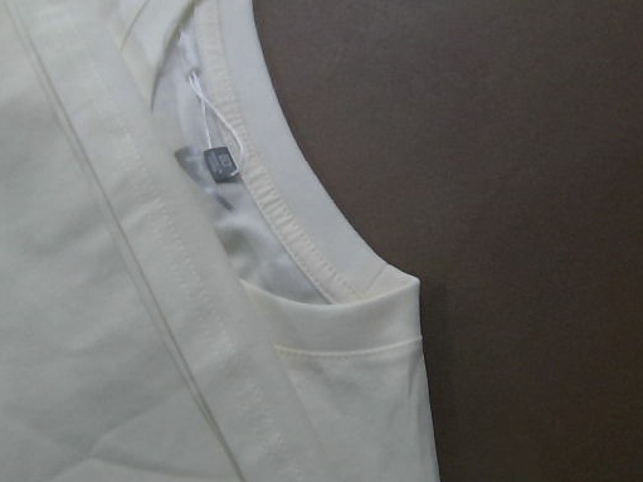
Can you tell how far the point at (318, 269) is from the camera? 239 mm.
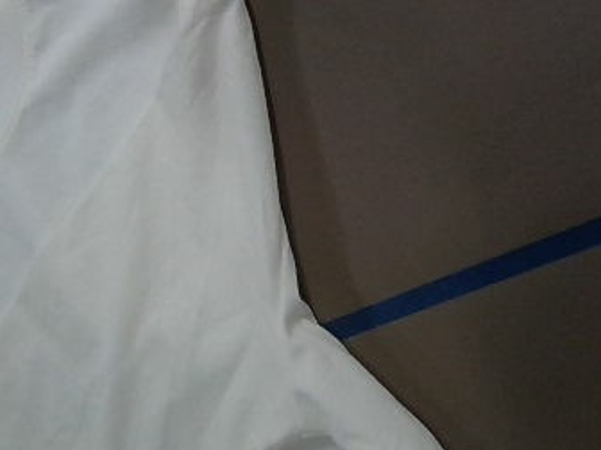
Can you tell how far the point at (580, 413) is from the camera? 326 mm.
